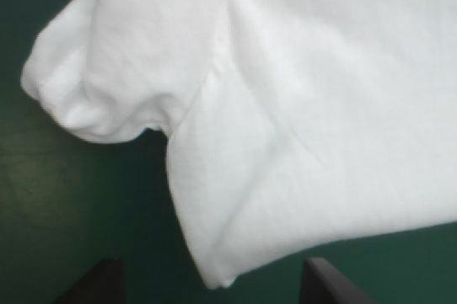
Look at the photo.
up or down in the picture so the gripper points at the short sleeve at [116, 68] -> That's a move up.
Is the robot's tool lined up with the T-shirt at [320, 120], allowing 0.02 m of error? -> No.
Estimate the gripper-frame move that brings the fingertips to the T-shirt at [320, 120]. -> Move the gripper 0.040 m to the right, 0.037 m up and 0.053 m forward.
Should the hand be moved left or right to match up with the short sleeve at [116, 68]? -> Left!
